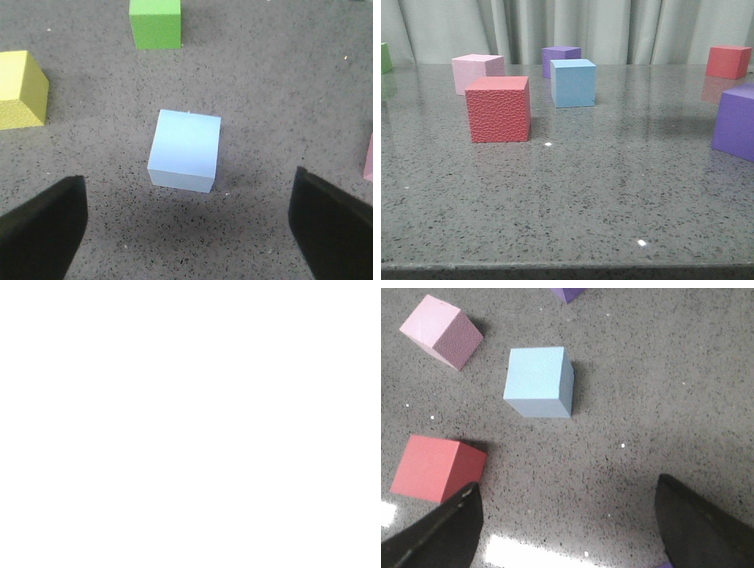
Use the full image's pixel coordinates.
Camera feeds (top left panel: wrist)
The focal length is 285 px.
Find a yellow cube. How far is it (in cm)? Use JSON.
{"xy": [20, 87], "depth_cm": 28.7}
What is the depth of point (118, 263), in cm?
27.3
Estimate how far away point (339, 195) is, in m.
0.082
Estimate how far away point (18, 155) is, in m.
0.317
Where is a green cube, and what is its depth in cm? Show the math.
Position in the image: (154, 23)
Edge pixels: (131, 24), (181, 24)
Size in the image = 181 - 131 = 50 px
Actual size ≈ 6.1 cm
Depth = focal length * actual size / size in the image = 285 * 6.1 / 50 = 34.8 cm
